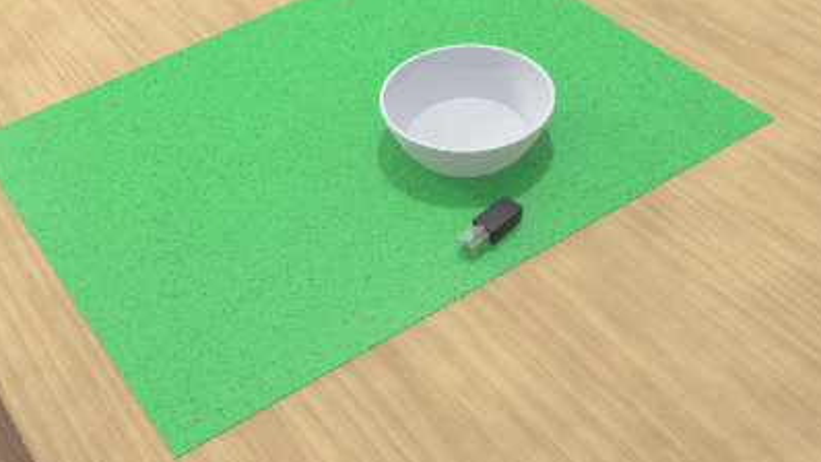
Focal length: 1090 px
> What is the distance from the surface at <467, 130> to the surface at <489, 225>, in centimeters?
9
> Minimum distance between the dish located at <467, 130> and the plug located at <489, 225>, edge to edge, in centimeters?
2
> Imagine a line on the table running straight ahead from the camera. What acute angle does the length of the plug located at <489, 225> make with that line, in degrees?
45
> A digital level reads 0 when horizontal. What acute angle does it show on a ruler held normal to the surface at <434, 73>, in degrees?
24
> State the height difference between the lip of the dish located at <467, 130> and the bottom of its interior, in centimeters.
3
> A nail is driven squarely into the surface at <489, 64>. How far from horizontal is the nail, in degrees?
21
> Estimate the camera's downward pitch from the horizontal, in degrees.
45
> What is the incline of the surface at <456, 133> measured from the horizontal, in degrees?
0
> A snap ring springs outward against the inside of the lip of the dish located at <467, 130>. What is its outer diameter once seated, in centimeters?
10
